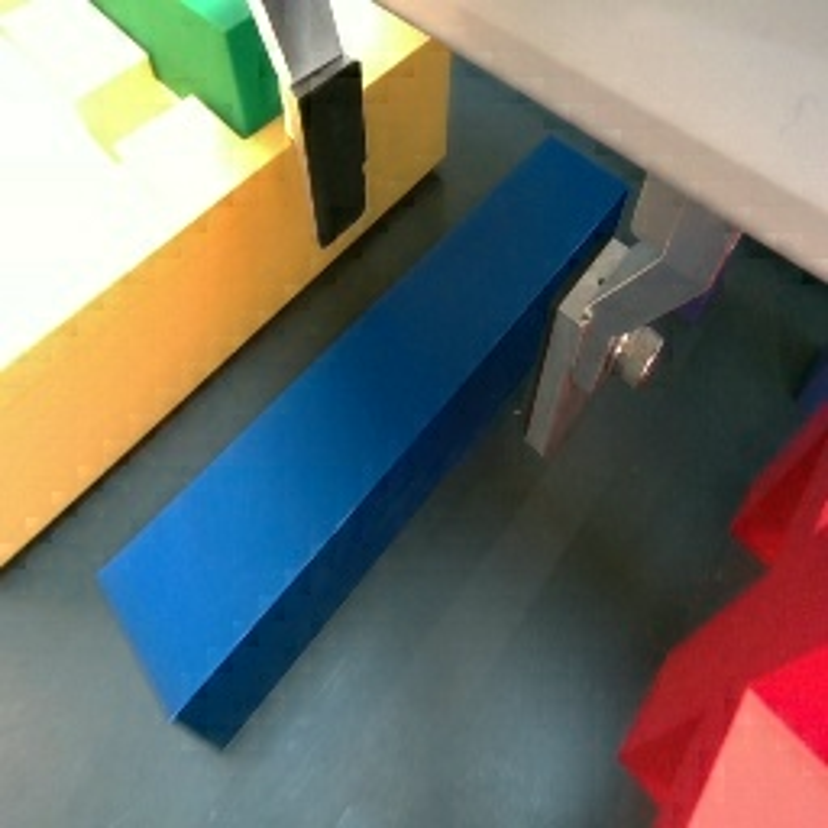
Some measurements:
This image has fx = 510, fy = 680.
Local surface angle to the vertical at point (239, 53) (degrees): 2
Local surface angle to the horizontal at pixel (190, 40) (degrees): 87
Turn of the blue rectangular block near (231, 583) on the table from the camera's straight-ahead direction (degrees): 43
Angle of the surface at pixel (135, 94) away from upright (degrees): 2
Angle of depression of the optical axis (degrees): 56
